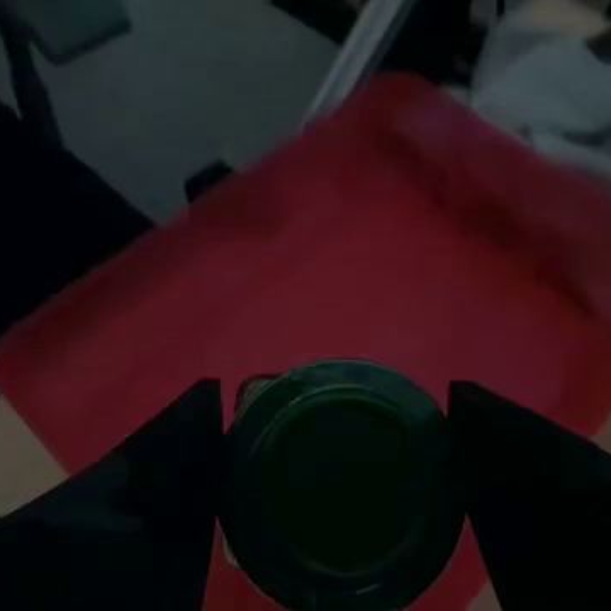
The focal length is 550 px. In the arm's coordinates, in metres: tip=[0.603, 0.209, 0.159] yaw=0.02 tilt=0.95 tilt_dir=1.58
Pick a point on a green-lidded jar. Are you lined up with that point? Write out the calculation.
Green-lidded jar: pixel (338, 457)
Where the gripper would land if lowered straight down: (344, 402)
Offset right in the picture ≈ -0.002 m
Offset up in the picture ≈ -0.015 m
Picture right, in the arm's axes = (cos(yaw), sin(yaw)) = (cos(0.02), sin(0.02)) = (1.000, 0.020)
Picture up, in the arm's axes = (-sin(yaw), cos(yaw)) = (-0.020, 1.000)
Move = offset right × picture right + offset up × picture up = -0.002 × (1.000, 0.020) + (-0.015) × (-0.020, 1.000) = (-0.002, -0.015) m
New position = tip + move = (0.603, 0.209) + (-0.002, -0.015) = (0.601, 0.194) m
Distance to move = √((-0.002)² + (-0.015)²) = 0.015 m
Lined up (within 0.02 m)? 0.015 < 0.02, so yes
